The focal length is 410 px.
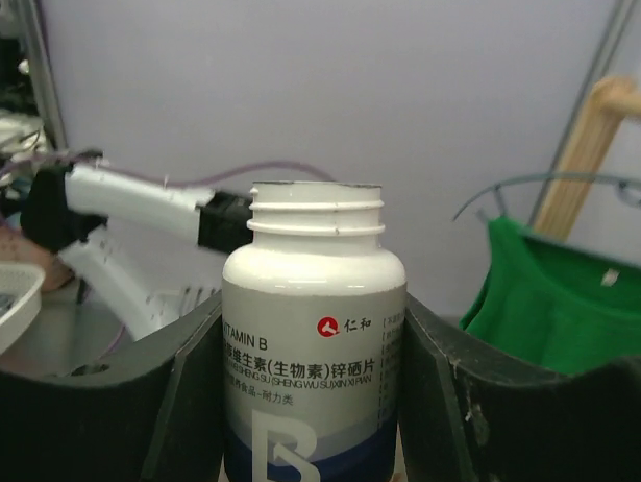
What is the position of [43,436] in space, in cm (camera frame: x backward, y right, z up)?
(-4.8, -3.3, -2.3)

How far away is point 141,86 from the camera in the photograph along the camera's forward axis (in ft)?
2.41

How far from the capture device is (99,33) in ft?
2.25

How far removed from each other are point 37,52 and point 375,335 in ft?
2.71

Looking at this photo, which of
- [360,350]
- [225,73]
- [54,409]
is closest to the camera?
[54,409]

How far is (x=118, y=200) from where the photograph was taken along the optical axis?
0.51m

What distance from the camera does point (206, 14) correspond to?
2.254ft

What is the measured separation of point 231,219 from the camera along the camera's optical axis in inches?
18.92

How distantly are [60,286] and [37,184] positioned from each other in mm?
531

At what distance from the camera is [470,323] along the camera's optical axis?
602mm

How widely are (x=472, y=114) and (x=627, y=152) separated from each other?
0.28 m

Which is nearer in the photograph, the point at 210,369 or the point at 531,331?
the point at 210,369

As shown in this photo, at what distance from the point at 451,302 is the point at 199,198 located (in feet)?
2.47

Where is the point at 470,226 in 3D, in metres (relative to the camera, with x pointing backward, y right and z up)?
(-0.938, 0.345, 0.032)

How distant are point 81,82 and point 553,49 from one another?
2.837 ft

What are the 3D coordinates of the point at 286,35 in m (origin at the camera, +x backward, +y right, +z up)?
(-0.715, -0.060, 0.358)

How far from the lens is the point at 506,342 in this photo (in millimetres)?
579

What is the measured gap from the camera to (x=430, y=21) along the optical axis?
722 mm

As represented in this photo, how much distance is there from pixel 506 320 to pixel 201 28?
0.67 metres

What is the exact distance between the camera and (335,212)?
0.314ft

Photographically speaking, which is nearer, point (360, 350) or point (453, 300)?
point (360, 350)

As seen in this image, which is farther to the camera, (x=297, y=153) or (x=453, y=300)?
(x=453, y=300)

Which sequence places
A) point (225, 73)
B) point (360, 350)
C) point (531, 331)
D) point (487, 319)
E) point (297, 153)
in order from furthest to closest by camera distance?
point (297, 153) > point (225, 73) > point (487, 319) > point (531, 331) > point (360, 350)
